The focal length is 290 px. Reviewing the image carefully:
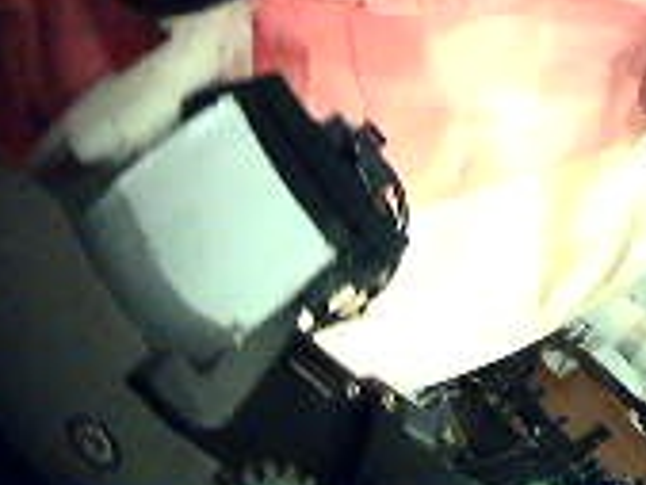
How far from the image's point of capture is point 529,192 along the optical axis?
0.212 meters

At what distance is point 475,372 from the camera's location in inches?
20.73

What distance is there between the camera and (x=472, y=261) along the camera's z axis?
0.841ft

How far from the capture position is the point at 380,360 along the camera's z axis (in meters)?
0.349

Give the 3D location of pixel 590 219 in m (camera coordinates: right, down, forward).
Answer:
(0.297, 0.005, 0.250)

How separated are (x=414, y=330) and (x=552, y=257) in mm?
174

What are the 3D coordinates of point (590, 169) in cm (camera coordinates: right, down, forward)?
(25.9, -4.7, 20.4)

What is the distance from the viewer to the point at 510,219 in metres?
0.229

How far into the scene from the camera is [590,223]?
0.253m

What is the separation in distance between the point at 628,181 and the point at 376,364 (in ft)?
1.236

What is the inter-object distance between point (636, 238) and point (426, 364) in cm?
37.8

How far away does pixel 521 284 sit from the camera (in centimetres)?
29.7

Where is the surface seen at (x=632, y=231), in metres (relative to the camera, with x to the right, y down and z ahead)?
(0.440, 0.039, 0.287)

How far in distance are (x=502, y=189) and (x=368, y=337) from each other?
0.200m

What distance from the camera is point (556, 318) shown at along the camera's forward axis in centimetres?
37.9

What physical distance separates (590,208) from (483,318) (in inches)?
7.09

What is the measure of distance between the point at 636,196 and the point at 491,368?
16.41 inches

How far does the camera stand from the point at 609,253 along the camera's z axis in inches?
12.01
